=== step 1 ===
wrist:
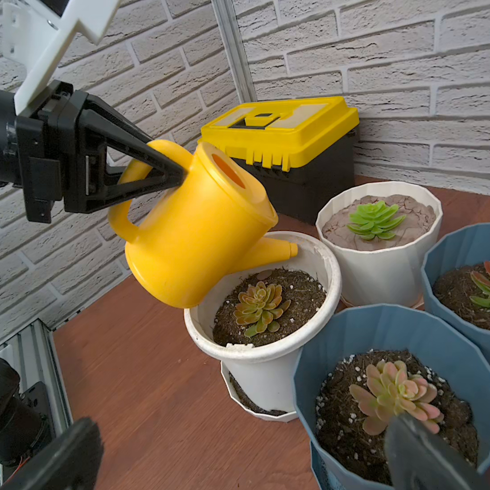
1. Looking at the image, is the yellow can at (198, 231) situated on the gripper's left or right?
Left
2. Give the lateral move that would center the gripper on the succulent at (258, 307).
Right 1.2 centimetres
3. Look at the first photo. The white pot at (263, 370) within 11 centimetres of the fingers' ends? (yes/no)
No
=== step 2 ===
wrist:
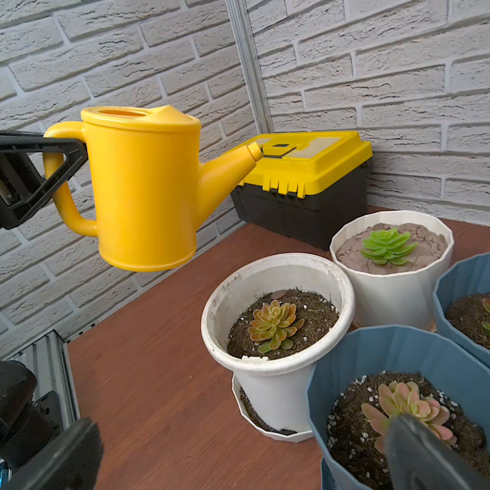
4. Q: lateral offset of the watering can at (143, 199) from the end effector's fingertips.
Left 8.3 centimetres
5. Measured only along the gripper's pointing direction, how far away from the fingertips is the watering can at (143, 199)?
17.0 centimetres
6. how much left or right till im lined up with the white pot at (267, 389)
Right 2.0 centimetres
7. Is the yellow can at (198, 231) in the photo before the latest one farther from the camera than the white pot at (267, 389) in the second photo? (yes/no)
No
